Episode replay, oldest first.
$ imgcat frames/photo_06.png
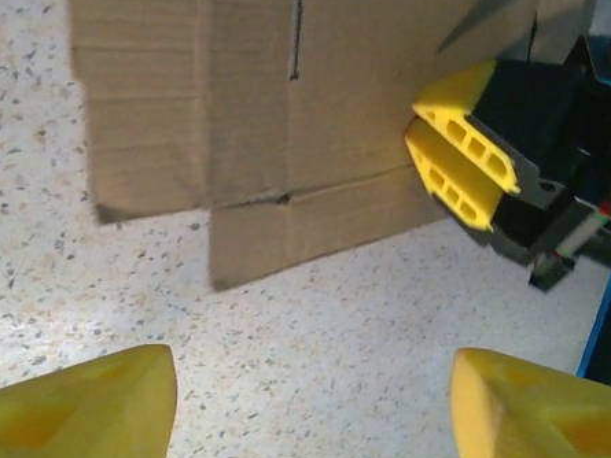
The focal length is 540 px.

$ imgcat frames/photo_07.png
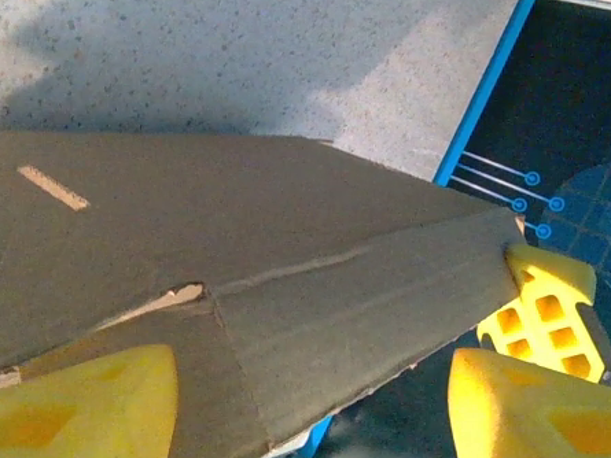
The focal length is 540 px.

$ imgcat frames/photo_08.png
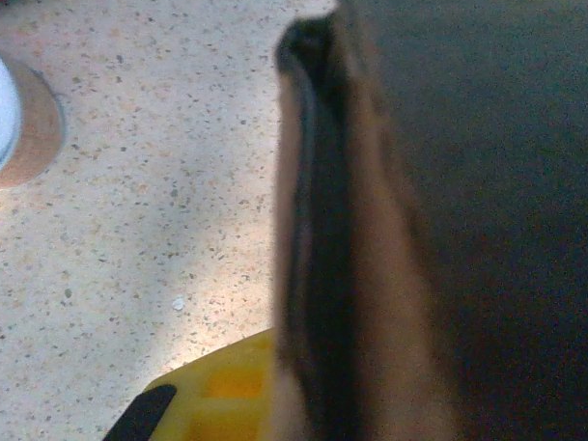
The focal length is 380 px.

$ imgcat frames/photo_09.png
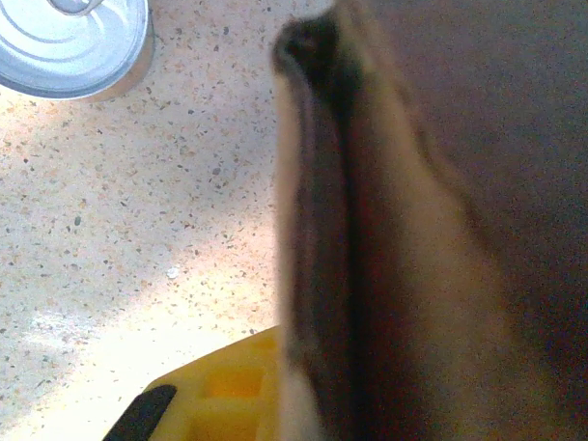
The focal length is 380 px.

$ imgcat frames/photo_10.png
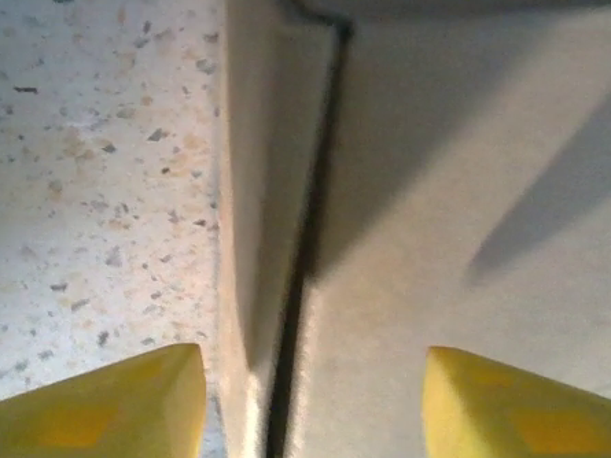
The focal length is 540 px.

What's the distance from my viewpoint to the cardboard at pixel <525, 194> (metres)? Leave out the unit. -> 0.084
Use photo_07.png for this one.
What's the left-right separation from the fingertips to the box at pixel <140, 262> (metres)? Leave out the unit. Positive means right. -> -0.041
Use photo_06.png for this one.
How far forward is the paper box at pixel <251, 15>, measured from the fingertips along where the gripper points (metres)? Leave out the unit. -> 0.141
